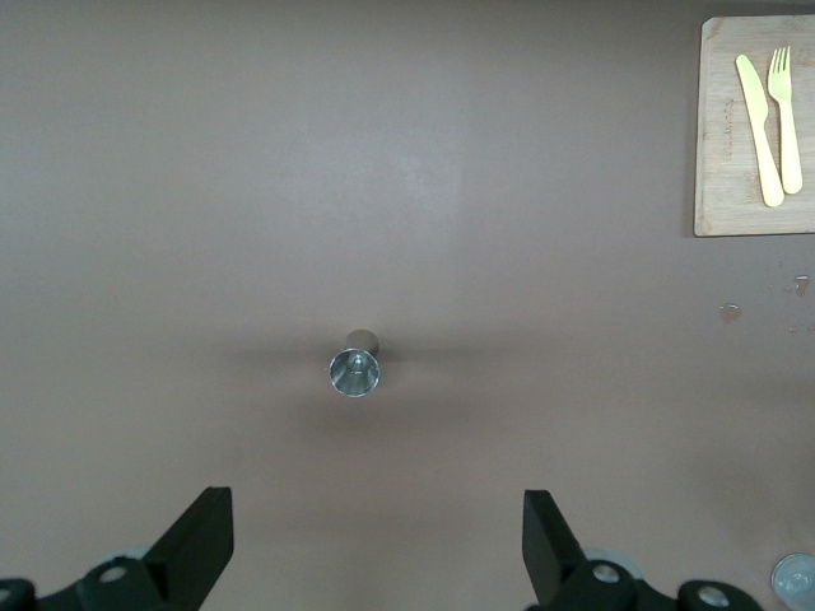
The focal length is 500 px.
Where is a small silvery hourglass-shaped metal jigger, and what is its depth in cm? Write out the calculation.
Pixel: (354, 368)
Opposite edges: (331, 363), (377, 363)
Size in pixels = 377 − 331 = 46 px
Real size ≈ 4.5 cm
Depth = focal length × real size / size in pixels = 500 × 4.5 / 46 = 48.9 cm
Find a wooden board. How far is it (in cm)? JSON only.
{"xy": [731, 209], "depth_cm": 56.0}
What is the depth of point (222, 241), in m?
0.557
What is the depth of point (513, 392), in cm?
60.2
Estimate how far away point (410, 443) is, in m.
0.605
